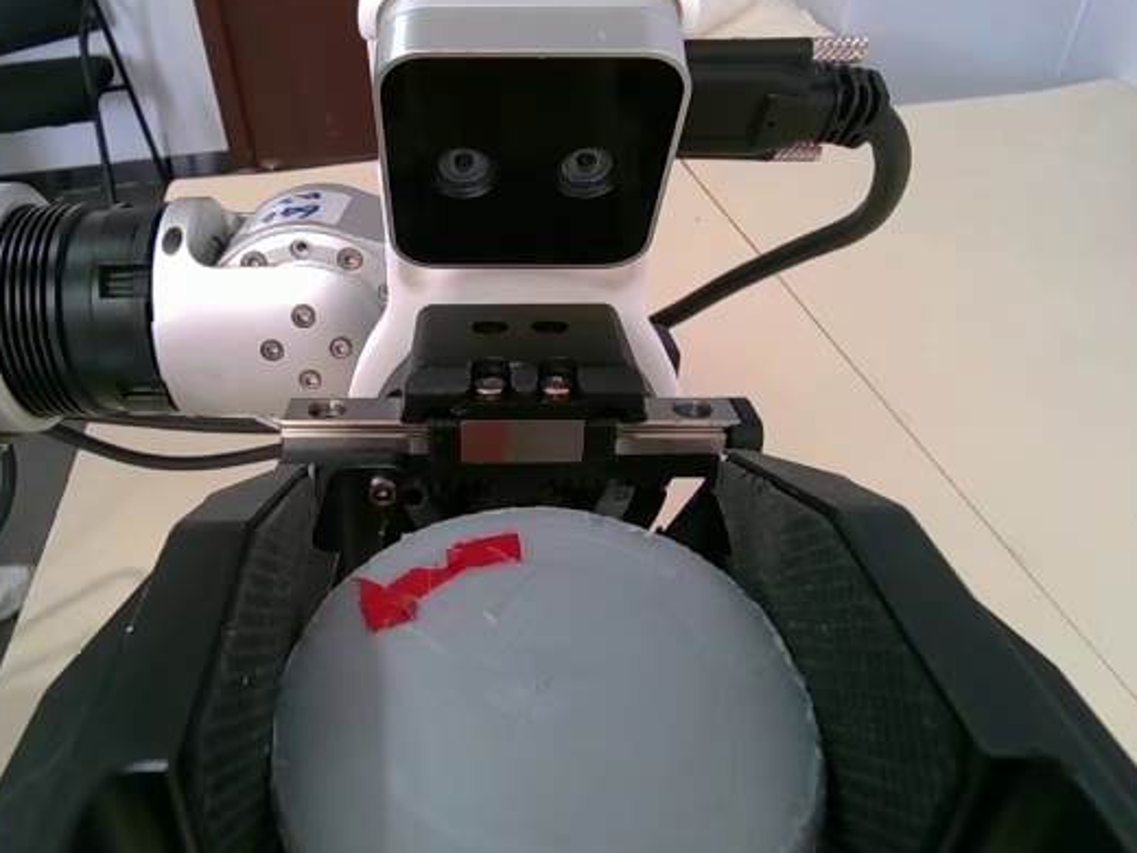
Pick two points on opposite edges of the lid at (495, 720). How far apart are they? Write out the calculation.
Actual size ≈ 4.5 cm
Edges: (274, 720), (816, 720)
Apparent size = 816 − 274 = 542 px
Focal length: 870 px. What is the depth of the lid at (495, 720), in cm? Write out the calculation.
Distance from the camera = focal length × actual size ÷ apparent size = 870 × 4.5 ÷ 542 = 7.2 cm
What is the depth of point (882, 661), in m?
0.064
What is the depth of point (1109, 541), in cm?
34.1
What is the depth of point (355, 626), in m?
0.078
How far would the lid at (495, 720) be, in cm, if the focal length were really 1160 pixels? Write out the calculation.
Distance from the camera = focal length × actual size ÷ apparent size = 1160 × 4.5 ÷ 542 = 9.6 cm
